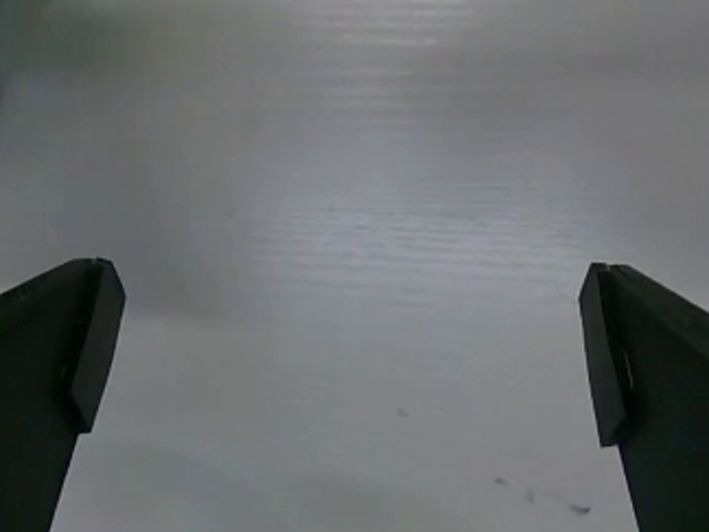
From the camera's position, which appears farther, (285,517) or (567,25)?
(285,517)

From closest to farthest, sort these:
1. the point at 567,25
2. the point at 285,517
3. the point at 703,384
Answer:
the point at 703,384, the point at 567,25, the point at 285,517

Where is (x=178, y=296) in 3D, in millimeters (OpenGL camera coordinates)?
(-59, -10, -292)

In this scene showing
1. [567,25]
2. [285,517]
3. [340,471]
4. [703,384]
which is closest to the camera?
[703,384]

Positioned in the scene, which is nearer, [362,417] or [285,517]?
[362,417]

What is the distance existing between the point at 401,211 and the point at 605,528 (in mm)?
124

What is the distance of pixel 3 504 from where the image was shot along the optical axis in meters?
0.118

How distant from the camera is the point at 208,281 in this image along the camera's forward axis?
0.285 meters

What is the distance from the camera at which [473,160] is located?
9.24 inches

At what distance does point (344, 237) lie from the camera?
260 mm

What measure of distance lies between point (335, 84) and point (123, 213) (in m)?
0.091

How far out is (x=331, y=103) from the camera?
241 mm

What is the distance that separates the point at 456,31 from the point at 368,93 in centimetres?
3.1

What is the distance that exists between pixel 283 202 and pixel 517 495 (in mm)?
122

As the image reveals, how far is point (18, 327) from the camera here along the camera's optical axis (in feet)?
0.391

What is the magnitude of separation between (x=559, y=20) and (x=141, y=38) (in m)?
0.123

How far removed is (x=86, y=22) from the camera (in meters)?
0.256

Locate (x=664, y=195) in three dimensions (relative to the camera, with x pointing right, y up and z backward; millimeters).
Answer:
(81, 18, -221)

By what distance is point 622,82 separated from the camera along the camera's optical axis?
211 mm

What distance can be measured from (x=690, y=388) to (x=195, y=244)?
199 millimetres

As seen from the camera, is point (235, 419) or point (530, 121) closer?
point (530, 121)

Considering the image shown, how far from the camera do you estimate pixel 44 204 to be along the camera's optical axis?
11.56 inches

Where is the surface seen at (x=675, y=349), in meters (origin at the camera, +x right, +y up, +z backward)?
(0.041, -0.011, -0.111)
